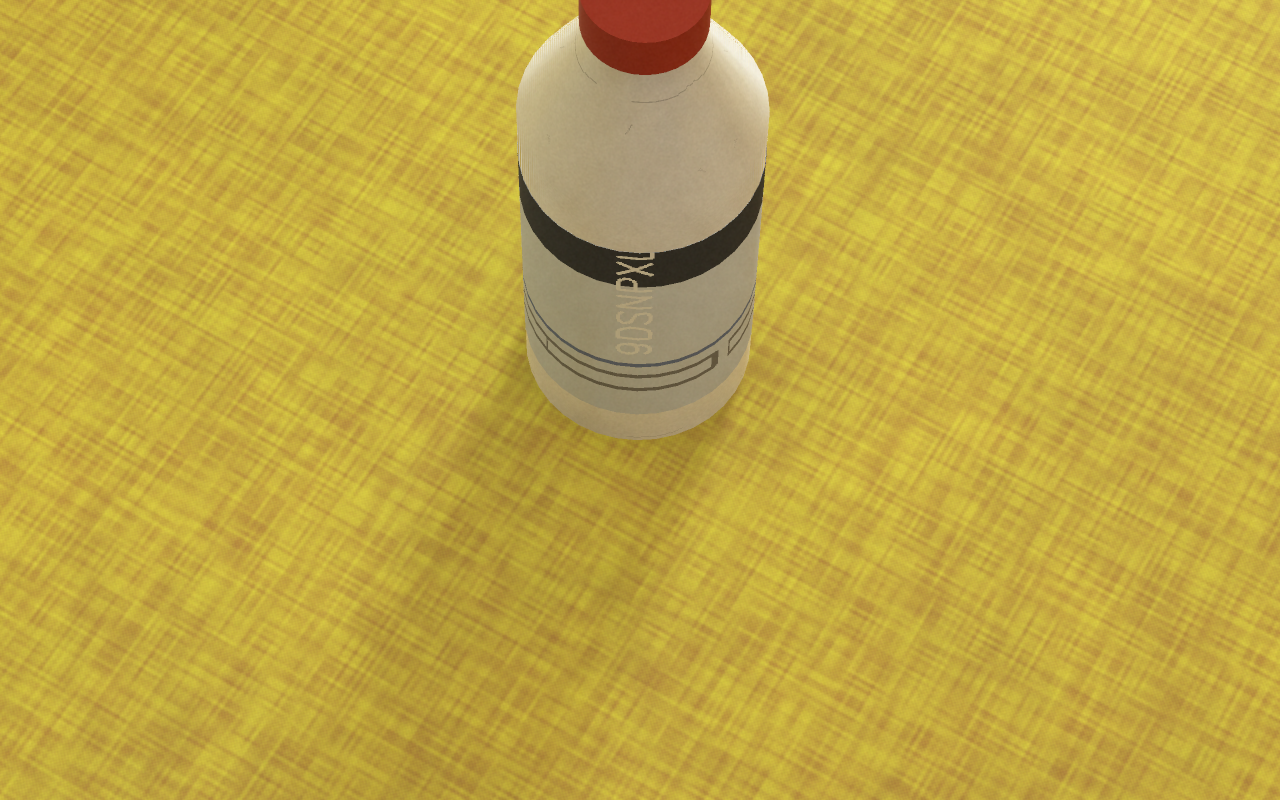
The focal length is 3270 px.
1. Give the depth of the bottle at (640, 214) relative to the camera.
Estimated at 76.4 centimetres.
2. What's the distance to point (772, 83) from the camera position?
I'd say 91.8 centimetres.
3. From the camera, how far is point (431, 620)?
About 84.1 centimetres from the camera.
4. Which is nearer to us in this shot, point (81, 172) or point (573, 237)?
Pretty sure it's point (573, 237).
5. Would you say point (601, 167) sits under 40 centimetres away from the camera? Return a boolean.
False
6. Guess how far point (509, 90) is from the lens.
Roughly 91.6 centimetres from the viewpoint.
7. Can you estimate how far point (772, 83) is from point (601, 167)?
About 17.0 centimetres, straight-line.
